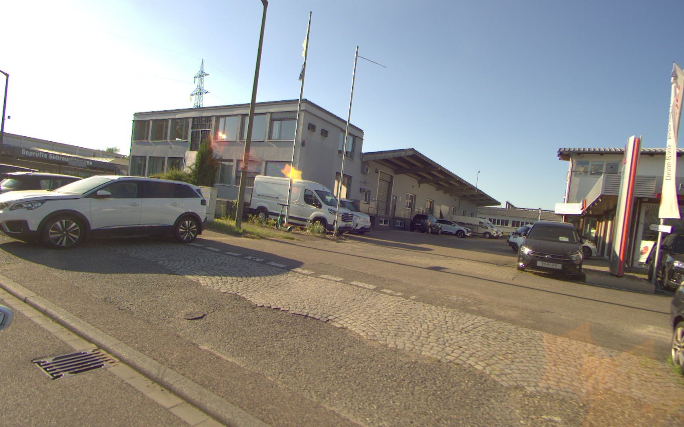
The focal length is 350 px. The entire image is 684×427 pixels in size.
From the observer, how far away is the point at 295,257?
9.27 metres

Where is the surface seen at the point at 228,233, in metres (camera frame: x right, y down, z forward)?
(-4.07, 0.37, 12.43)

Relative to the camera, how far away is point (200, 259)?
7893mm

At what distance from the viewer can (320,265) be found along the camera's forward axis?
8.78 metres

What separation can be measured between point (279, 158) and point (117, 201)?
1534cm

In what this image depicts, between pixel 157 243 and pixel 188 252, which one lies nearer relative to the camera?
pixel 188 252

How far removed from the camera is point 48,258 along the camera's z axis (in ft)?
21.9

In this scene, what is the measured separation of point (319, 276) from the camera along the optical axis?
7.48m

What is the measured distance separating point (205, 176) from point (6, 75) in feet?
62.7

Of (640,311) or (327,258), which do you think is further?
(327,258)

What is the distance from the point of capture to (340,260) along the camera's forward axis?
9.60 metres

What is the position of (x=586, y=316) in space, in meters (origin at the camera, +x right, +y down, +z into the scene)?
(4.42, 1.64, 6.38)

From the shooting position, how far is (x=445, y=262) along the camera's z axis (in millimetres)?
11705

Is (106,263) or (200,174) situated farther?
(200,174)

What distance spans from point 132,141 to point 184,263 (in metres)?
31.0

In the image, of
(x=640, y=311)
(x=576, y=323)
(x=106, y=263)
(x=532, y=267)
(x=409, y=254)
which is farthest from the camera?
(x=409, y=254)

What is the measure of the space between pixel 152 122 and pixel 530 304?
33.3 meters

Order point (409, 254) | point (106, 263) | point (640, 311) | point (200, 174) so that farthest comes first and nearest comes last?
point (200, 174) → point (409, 254) → point (640, 311) → point (106, 263)

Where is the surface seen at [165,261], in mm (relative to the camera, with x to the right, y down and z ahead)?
(-3741, 772, 7401)

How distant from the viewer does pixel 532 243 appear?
36.6 feet

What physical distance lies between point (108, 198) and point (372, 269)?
6.28 meters

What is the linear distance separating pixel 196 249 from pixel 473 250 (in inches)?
526

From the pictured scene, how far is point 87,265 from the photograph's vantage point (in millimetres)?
6413
